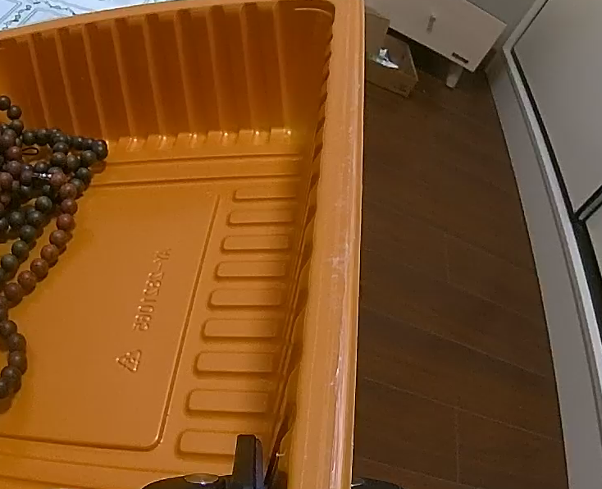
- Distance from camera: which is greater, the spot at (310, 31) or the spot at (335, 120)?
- the spot at (310, 31)
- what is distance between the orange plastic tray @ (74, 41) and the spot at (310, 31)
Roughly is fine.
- 116 mm
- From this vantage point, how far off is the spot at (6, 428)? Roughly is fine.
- 187 mm
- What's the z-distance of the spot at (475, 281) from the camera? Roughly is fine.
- 1258 mm
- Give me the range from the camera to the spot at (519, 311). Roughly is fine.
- 1258 mm
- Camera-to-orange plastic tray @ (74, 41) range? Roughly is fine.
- 278 mm
